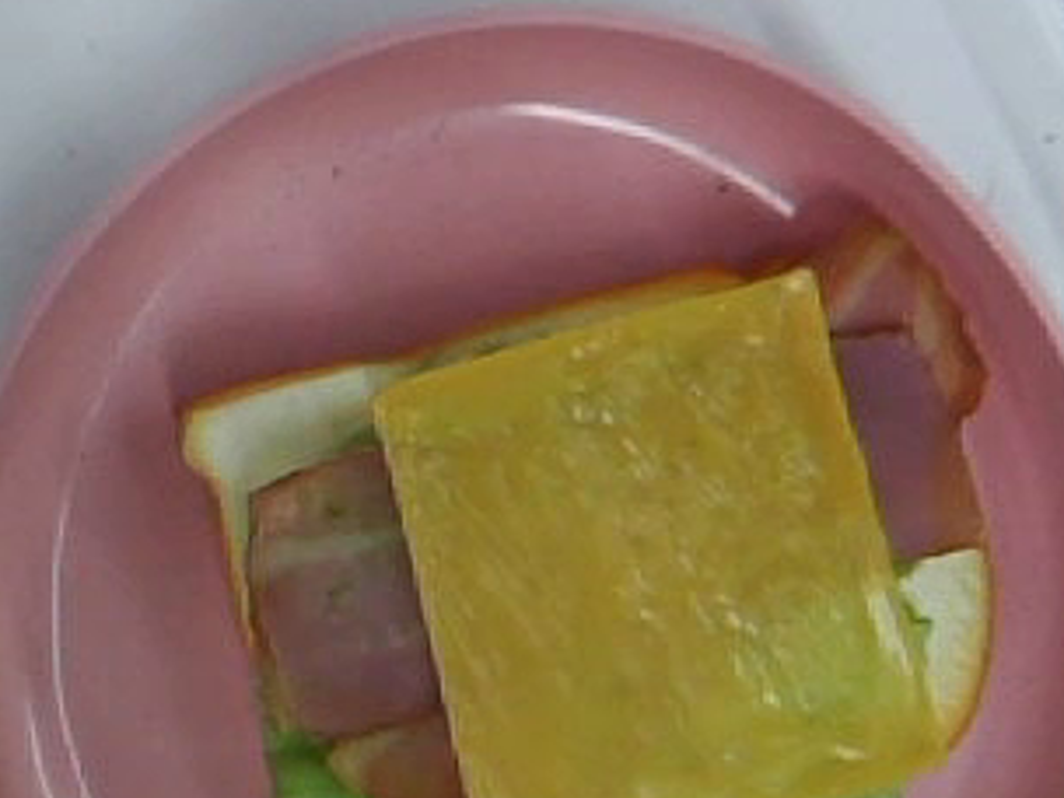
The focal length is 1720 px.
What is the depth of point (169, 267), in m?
0.303
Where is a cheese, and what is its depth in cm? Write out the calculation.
Position in the image: (677, 649)
Endpoints: (435, 643), (875, 515)
Span in the image = sqrt((875 - 435)^2 + (643 - 515)^2) = 458 px
Real span: about 7.9 cm
Distance = focal length * real span / span in the image = 1720 * 7.9 / 458 = 29.7 cm
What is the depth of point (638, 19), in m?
0.307
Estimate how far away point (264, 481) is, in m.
0.291
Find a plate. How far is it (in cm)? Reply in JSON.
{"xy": [446, 176], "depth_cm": 32.2}
